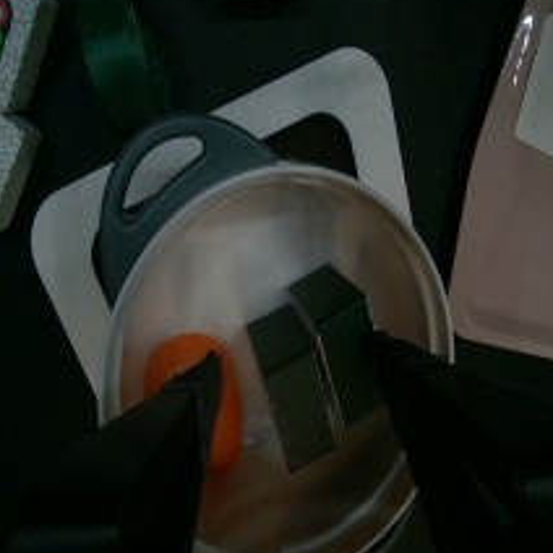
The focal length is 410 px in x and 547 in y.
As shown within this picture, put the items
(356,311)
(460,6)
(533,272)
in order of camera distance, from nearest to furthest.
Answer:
1. (356,311)
2. (460,6)
3. (533,272)

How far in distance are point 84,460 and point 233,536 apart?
0.310 ft

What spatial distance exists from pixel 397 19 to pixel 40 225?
0.586ft

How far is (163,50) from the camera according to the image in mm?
189

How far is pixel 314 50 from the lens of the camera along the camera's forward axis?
0.655 feet

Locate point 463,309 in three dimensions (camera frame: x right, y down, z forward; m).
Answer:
(0.109, 0.014, 0.234)

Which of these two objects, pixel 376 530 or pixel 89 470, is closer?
pixel 89 470

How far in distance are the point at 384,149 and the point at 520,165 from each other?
9.8 centimetres

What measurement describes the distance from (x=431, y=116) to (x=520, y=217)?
7.2cm

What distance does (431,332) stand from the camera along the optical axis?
146 mm

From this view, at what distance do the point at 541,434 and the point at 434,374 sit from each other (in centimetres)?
3.3

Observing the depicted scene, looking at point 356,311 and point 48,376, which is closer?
point 356,311

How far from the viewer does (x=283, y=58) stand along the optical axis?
198mm

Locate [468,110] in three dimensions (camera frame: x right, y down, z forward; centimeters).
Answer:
(10.3, -6.7, 21.8)

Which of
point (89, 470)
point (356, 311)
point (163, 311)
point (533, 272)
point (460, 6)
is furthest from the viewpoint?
point (533, 272)

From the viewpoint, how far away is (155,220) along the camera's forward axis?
12.6 centimetres

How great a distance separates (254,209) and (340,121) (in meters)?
0.048

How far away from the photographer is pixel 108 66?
149 mm

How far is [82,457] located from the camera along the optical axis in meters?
0.083

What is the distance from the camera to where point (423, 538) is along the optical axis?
0.915ft

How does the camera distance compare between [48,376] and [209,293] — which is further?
[48,376]

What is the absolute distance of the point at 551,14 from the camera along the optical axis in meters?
0.210

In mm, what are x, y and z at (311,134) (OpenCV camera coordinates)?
(17, -50, 194)
